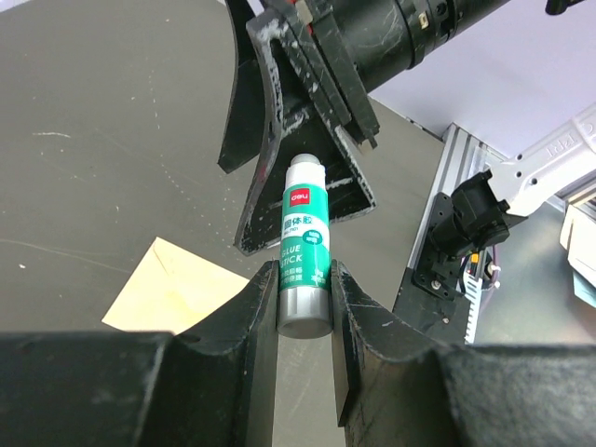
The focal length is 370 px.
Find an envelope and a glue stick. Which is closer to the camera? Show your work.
Envelope: at (174, 288), depth ≈ 41.9 cm
Glue stick: at (304, 260), depth ≈ 13.7 cm
Compare the depths: 13.7 < 41.9
Closer to the camera: glue stick
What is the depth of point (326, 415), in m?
0.408
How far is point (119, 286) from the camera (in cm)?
40.1
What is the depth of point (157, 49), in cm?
59.6
